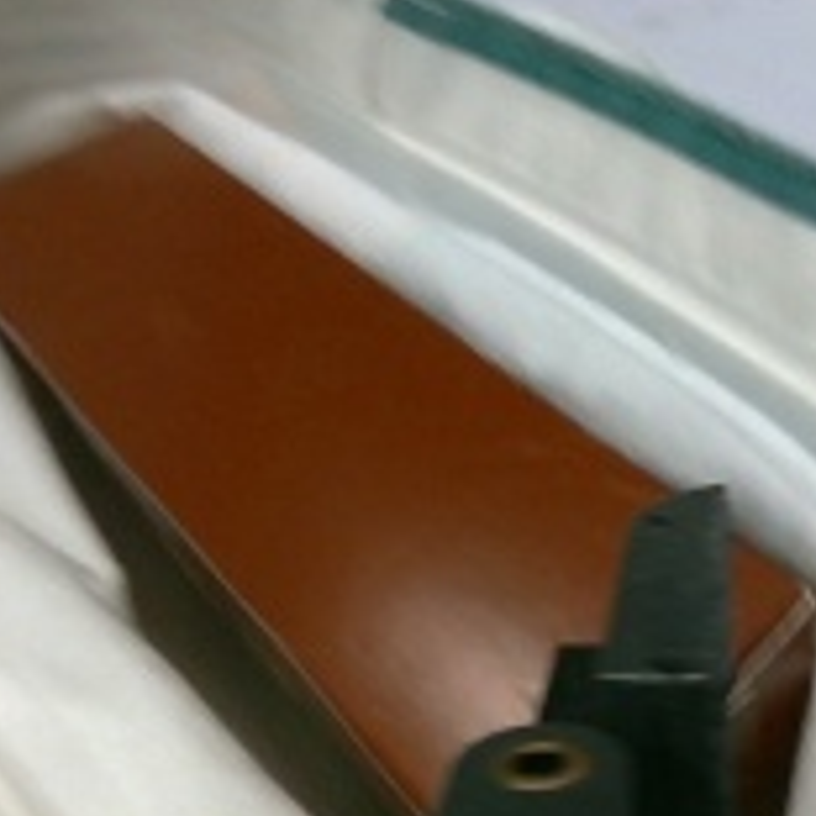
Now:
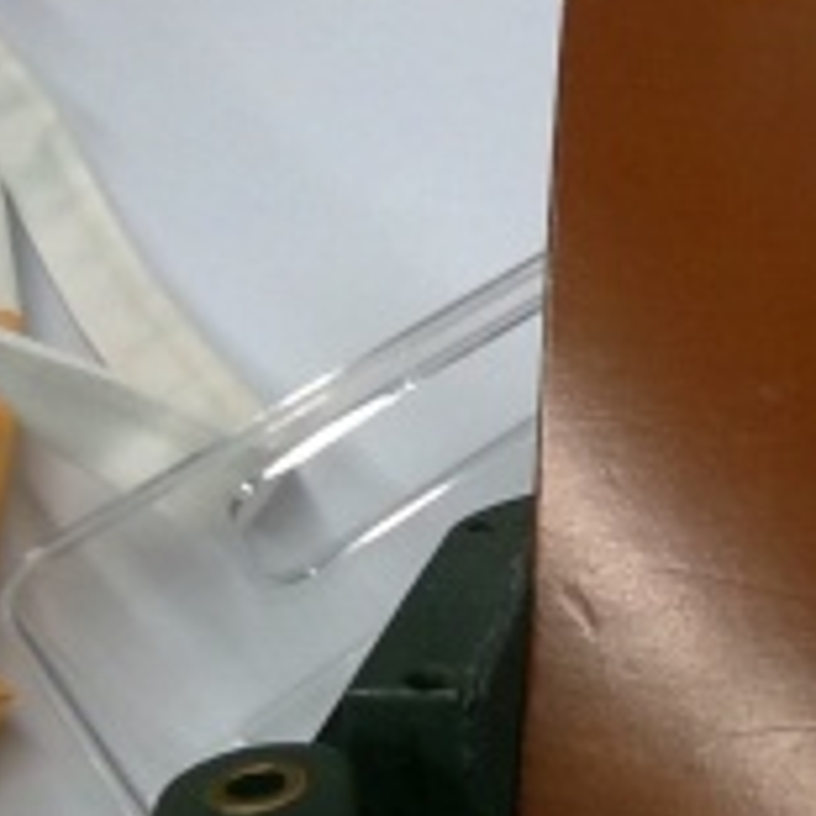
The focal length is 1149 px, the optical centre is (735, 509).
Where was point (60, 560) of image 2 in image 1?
out of view
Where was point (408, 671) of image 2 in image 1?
on the gripper
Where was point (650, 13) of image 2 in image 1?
out of view
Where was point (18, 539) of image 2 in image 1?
out of view
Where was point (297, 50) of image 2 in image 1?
out of view
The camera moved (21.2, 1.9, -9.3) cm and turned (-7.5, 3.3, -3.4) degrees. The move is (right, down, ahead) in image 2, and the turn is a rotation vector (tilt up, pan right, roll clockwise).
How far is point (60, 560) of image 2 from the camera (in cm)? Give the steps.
Same point in image 1: out of view, so can't triangulate
Estimated depth ≈ 26.4 cm
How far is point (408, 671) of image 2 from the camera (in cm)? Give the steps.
Same point in image 1: it moves with the camera, so can't triangulate
Estimated depth ≈ 7.1 cm
